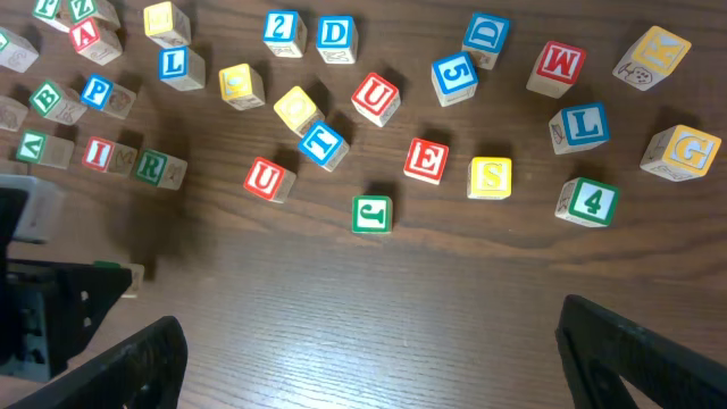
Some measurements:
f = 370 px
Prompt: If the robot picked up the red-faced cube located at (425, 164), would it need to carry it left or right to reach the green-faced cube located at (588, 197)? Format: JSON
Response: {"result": "right"}

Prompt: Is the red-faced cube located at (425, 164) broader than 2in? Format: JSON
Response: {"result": false}

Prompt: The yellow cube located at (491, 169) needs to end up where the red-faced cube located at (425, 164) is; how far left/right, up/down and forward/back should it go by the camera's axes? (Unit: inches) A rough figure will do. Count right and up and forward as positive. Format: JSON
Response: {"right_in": -2, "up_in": 0, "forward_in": 0}

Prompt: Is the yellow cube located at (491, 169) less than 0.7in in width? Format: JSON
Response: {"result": false}

